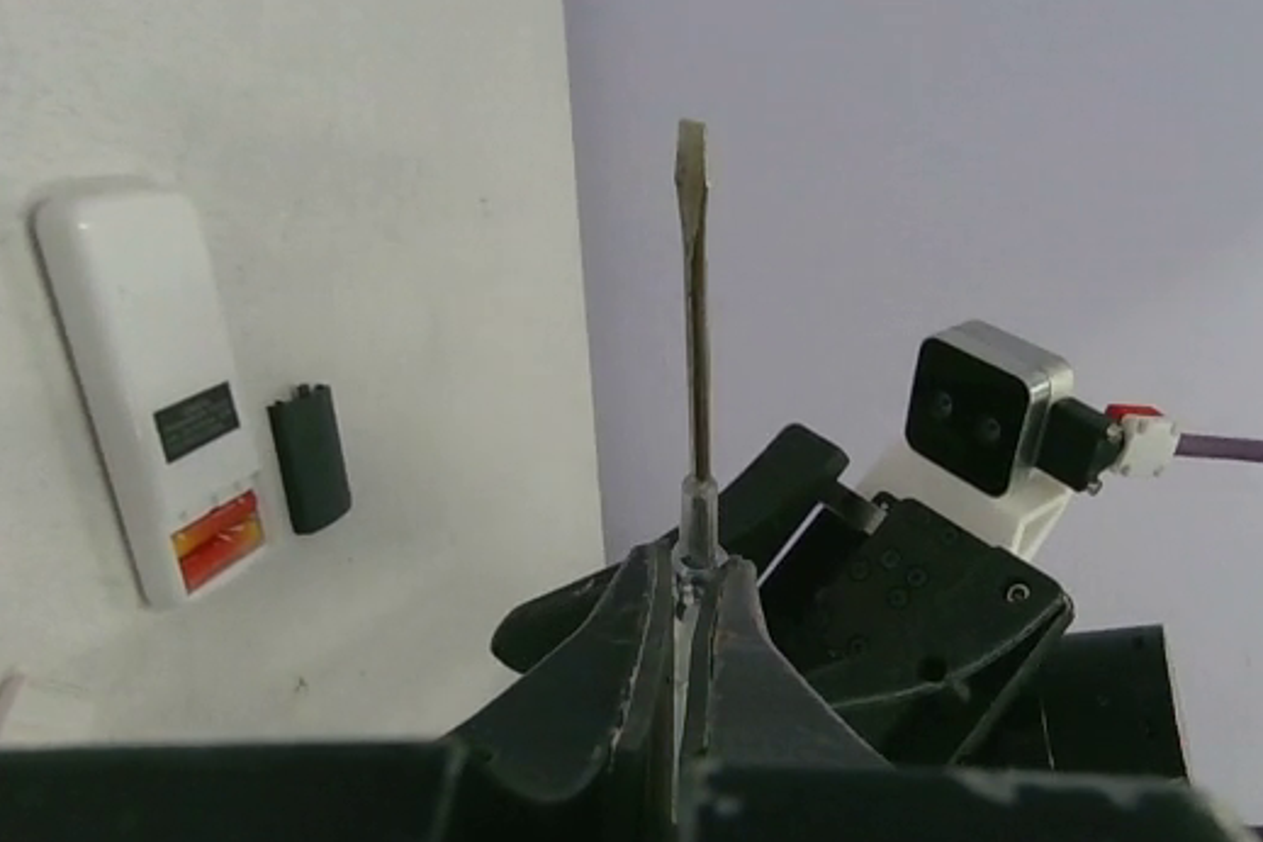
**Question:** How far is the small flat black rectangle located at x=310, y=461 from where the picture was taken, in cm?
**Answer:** 38.8 cm

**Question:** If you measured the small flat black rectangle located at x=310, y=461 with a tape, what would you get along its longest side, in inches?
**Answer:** 2.3 in

